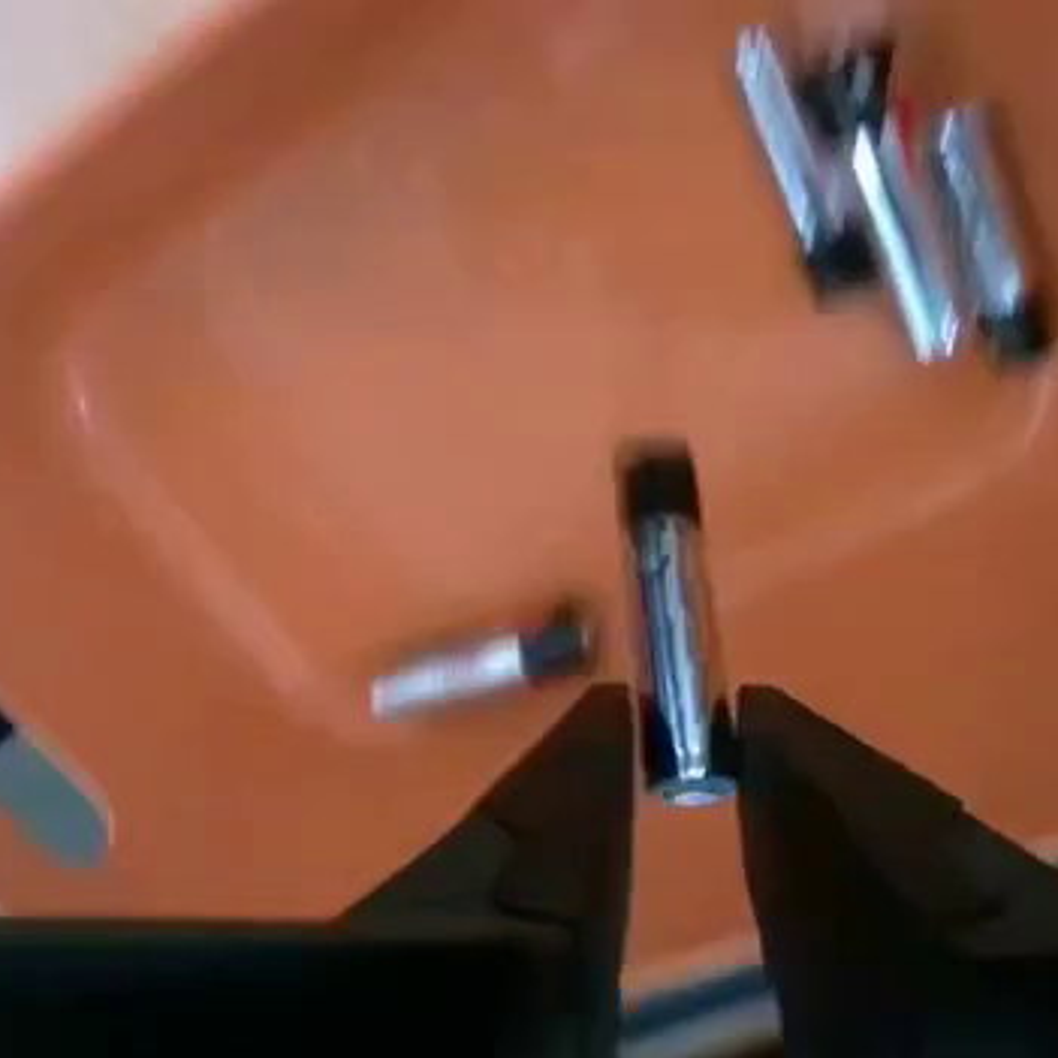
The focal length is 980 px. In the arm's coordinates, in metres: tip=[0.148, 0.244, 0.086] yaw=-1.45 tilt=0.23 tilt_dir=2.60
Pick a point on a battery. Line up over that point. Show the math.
Battery: at (664, 616)
Spot straight below the gripper: (691, 711)
Error right in the image ≈ -0.004 m
Error up in the image ≈ 0.010 m
Image right, in the arm's axes = (cos(yaw), sin(yaw)) = (cos(-1.45), sin(-1.45)) = (0.121, -0.993)
Image up, in the arm's axes = (-sin(yaw), cos(yaw)) = (0.993, 0.121)
Move = error right * image right + error up * image up = -0.004 * (0.121, -0.993) + 0.010 * (0.993, 0.121) = (0.009, 0.005) m
Goal = tip + move = (0.148, 0.244) + (0.009, 0.005) = (0.157, 0.249) m
Length of the move = sqrt(0.009^2 + 0.005^2) = 0.010 m
Already lined up (within 0.02 m)? 0.010 < 0.02, so yes
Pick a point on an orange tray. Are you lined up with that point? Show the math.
Orange tray: at (351, 393)
Spot straight below the gripper: (691, 711)
Error right in the image ≈ -0.070 m
Error up in the image ≈ 0.001 m
Image right, in the arm's axes = (cos(yaw), sin(yaw)) = (cos(-1.45), sin(-1.45)) = (0.121, -0.993)
Image up, in the arm's axes = (-sin(yaw), cos(yaw)) = (0.993, 0.121)
Move = error right * image right + error up * image up = -0.070 * (0.121, -0.993) + 0.001 * (0.993, 0.121) = (-0.007, 0.070) m
Goal = tip + move = (0.148, 0.244) + (-0.007, 0.070) = (0.141, 0.314) m
Length of the move = sqrt((-0.007)^2 + 0.070^2) = 0.070 m
Lined up (within 0.02 m)? 0.070 >= 0.02, so no
